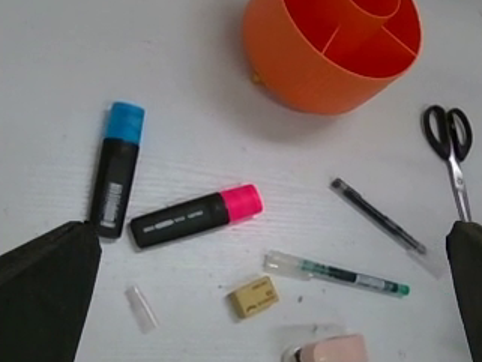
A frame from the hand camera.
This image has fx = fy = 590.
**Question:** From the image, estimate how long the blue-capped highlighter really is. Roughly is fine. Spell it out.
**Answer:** one hundred three millimetres

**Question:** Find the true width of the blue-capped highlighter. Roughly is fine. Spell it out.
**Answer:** twenty-five millimetres

